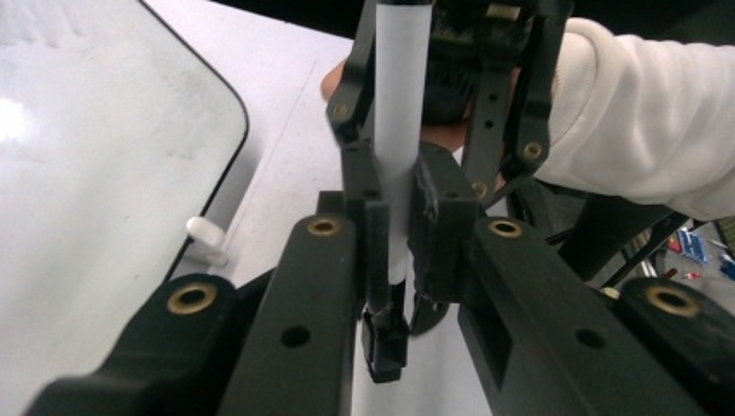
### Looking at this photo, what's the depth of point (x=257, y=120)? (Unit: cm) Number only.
32.7

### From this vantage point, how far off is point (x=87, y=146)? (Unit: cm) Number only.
18.0

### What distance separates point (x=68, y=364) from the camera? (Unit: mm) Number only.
150

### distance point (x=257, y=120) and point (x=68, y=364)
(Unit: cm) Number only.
22.6

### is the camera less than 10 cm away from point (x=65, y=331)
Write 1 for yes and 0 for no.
0

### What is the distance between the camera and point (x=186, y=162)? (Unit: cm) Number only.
22.1

